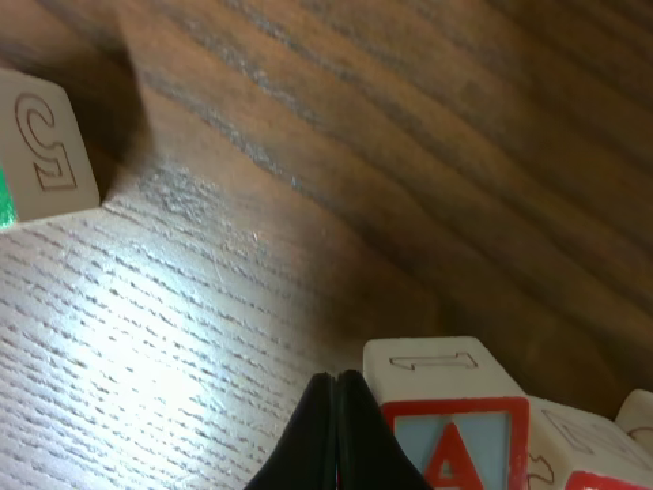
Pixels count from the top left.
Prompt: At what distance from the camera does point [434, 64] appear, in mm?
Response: roughly 102 mm

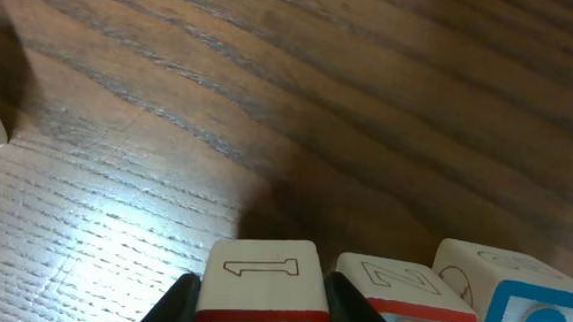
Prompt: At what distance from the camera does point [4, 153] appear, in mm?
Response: roughly 114 mm

